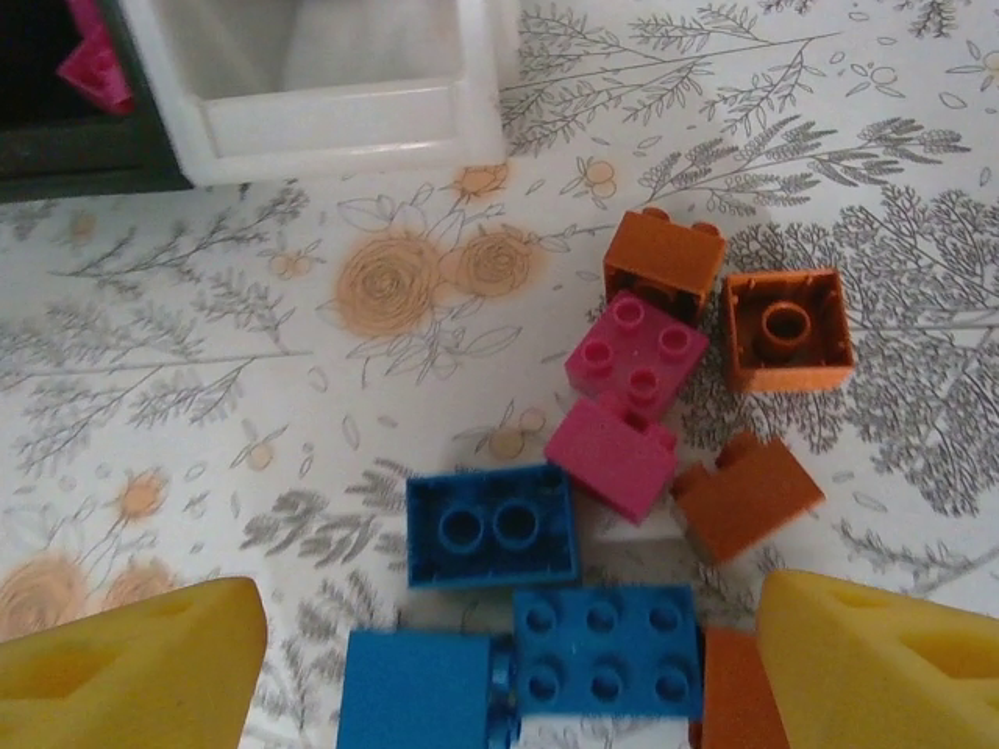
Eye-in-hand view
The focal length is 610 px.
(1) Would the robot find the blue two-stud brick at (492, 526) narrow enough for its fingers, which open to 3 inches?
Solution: Yes
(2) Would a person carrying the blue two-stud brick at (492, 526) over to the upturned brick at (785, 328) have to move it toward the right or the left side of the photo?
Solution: Right
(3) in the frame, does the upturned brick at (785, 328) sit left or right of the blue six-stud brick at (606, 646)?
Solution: Right
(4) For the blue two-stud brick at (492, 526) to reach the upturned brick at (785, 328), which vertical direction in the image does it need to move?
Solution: Up
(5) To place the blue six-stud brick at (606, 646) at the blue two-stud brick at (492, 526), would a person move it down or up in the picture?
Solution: Up
